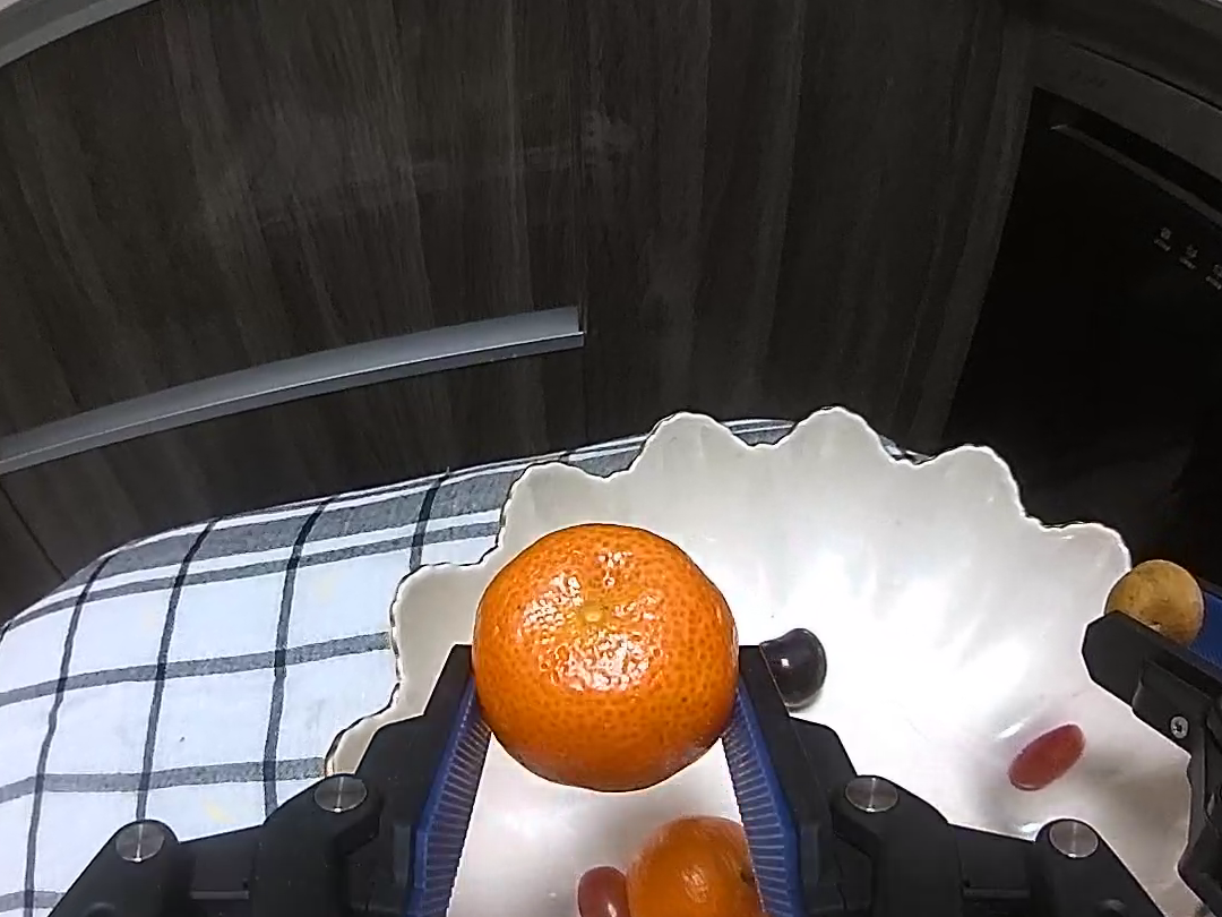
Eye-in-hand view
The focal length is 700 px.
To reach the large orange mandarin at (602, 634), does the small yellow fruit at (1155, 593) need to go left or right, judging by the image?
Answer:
left
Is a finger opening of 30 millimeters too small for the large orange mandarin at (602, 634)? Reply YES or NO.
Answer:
YES
